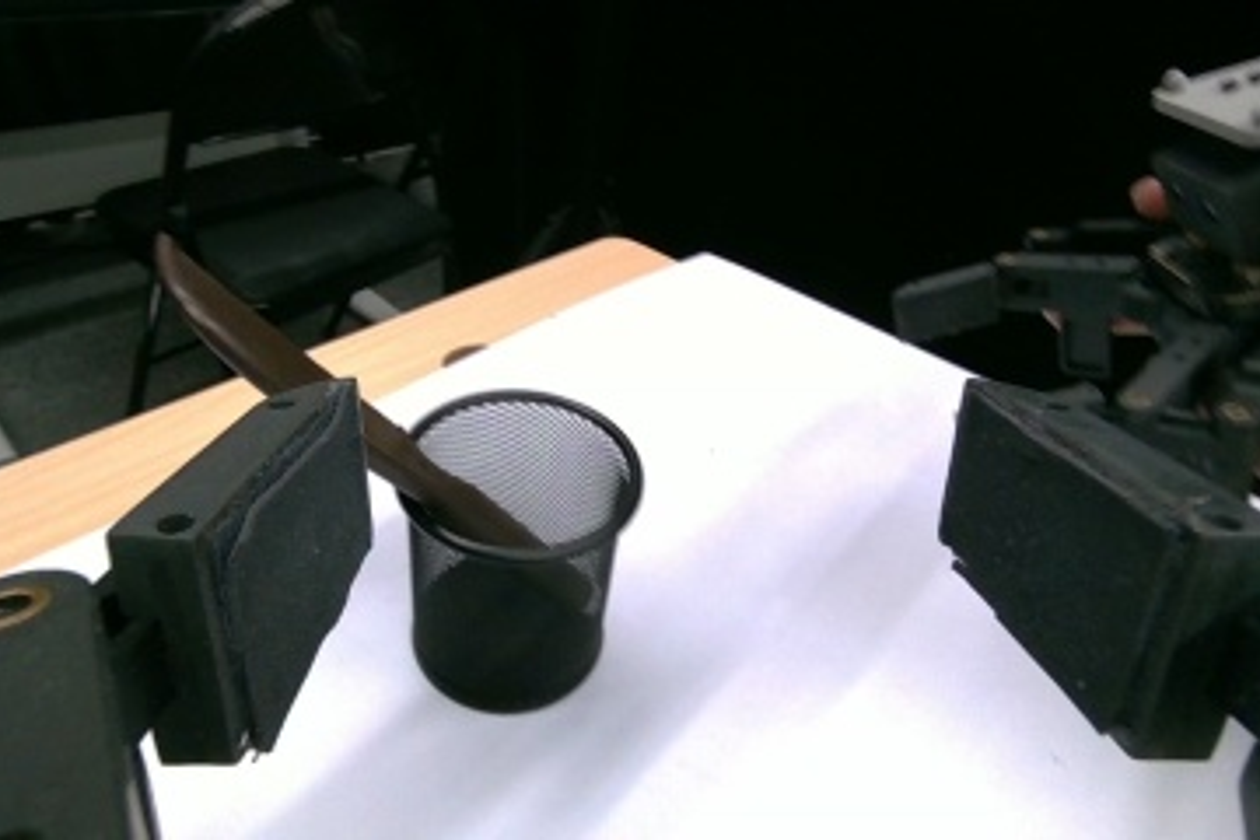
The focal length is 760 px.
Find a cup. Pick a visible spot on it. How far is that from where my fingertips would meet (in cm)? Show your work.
Where the fingertips would meet: at (675, 433), depth: about 11.2 cm
Cup: at (509, 603), depth: about 26.5 cm
Forward = object depth - fingertip depth = 26.5 - 11.2 = 15.3 cm
Right of the fingertips: about -4.4 cm
Down from the fingertips: about 6.2 cm
Straight-line distance = sqrt(forward^2 + right^2 + down^2) = sqrt(15.3^2 + (-4.4)^2 + 6.2^2) = 17.1 cm
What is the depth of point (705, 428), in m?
0.470
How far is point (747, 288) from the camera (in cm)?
62.4
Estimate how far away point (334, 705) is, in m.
0.301
